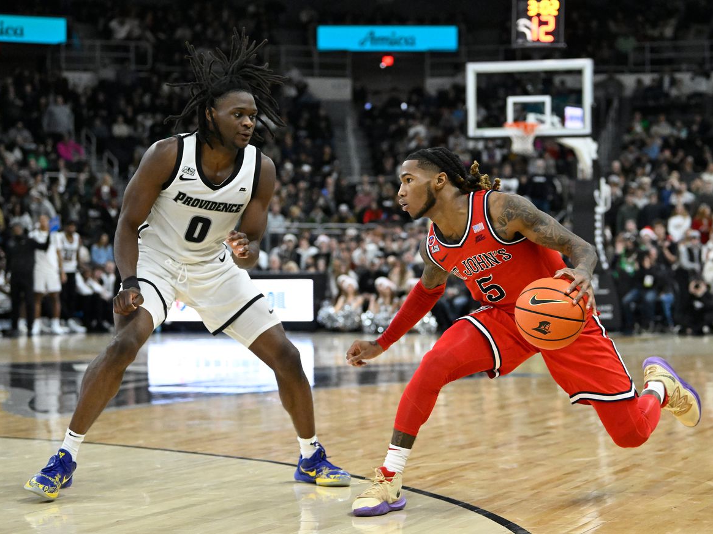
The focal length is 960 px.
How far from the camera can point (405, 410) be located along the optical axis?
4.53m

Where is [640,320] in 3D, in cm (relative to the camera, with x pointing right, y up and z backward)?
(456, -86, -1540)

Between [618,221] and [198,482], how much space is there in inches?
526

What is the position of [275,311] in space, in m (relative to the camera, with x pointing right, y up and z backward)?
(-1.23, -0.68, -14.64)

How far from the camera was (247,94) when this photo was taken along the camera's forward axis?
5.06m

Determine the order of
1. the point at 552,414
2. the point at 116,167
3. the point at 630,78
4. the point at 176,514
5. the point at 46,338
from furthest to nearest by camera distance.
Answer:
1. the point at 630,78
2. the point at 116,167
3. the point at 46,338
4. the point at 552,414
5. the point at 176,514

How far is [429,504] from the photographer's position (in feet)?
15.1

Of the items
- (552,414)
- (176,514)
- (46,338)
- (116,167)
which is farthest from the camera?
(116,167)

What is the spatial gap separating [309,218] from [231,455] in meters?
13.5

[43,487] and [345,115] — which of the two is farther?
[345,115]

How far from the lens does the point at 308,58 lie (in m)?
27.0

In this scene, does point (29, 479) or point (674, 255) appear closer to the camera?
point (29, 479)

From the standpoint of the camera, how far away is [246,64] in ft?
17.5

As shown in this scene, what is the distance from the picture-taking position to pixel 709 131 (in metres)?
21.8

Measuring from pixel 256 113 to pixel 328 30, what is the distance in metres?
22.8

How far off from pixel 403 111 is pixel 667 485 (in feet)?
68.7

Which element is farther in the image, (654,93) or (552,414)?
(654,93)

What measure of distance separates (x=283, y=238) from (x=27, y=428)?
11.0 meters

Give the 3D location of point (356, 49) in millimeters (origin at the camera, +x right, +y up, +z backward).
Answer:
(-9, 6165, -27094)

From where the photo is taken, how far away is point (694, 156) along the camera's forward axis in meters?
21.3

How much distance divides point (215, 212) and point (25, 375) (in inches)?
222

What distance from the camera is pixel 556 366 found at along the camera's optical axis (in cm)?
464

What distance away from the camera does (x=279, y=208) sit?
61.4 ft
